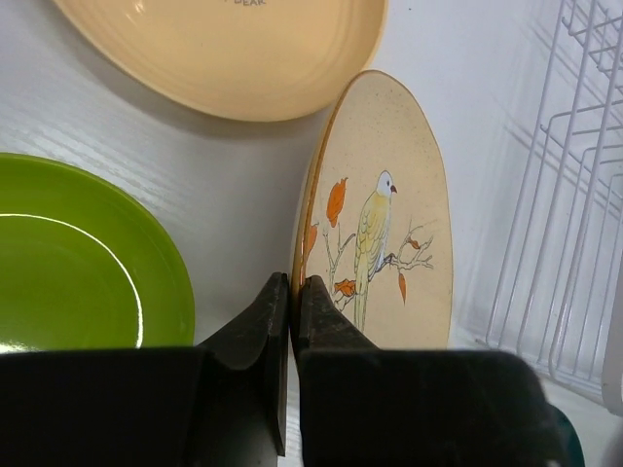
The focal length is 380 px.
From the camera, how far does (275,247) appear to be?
229 millimetres

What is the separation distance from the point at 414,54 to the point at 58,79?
0.232 metres

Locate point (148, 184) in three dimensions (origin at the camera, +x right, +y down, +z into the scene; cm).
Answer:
(-8.5, -2.8, 19.5)

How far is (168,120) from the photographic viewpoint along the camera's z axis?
19.9cm

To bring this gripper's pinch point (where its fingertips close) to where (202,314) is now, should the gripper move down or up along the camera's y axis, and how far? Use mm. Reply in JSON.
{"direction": "down", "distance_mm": 25}

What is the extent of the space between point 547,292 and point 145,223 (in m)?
0.366

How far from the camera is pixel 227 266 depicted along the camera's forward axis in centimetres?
21.5

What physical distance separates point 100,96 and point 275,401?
0.171 metres

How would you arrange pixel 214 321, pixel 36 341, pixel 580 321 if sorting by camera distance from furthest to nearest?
pixel 580 321
pixel 214 321
pixel 36 341

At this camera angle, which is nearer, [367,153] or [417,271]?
[367,153]

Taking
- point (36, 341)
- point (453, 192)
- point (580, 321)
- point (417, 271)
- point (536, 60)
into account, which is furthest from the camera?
point (580, 321)

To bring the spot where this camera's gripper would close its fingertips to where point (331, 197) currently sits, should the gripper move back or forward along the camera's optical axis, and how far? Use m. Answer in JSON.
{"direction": "forward", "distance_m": 0.030}

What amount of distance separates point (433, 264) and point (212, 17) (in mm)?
203

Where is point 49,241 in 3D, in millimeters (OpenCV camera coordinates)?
(-120, 1, 171)

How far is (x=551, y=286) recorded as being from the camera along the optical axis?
373mm

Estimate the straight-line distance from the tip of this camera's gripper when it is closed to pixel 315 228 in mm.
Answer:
28

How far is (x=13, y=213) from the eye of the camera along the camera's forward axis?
0.164m

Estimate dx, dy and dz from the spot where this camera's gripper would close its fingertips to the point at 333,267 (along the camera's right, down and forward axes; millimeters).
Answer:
(15, -3, 31)

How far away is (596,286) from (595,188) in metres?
0.108

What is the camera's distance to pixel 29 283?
0.551ft

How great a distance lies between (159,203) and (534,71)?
0.364 m

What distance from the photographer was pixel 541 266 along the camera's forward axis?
358 millimetres

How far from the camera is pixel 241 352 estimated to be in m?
0.075

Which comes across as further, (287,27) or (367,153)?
(287,27)

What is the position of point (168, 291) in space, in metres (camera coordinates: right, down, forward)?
(-0.073, 0.026, 0.190)

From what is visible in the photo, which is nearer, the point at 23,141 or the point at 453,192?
the point at 23,141

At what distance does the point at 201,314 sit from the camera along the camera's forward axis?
20.7cm
